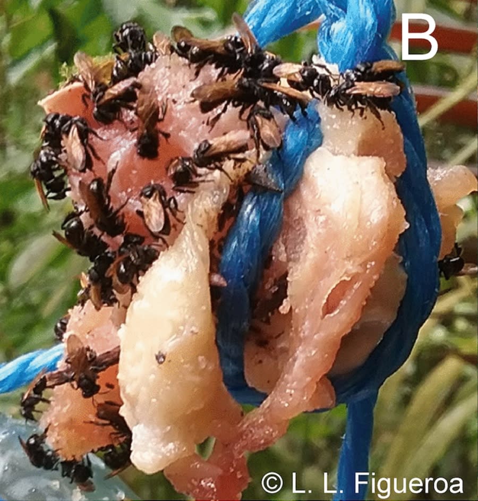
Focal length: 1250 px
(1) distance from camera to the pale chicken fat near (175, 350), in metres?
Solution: about 0.142 metres
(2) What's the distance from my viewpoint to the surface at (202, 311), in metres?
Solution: about 0.143 metres
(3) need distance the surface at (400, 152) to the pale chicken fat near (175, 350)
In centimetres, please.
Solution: about 3.7 centimetres
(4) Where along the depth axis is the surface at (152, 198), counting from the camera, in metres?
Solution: about 0.144 metres
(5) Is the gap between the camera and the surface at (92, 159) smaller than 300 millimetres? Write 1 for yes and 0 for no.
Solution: 1
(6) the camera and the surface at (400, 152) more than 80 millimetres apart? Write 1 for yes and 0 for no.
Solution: 1
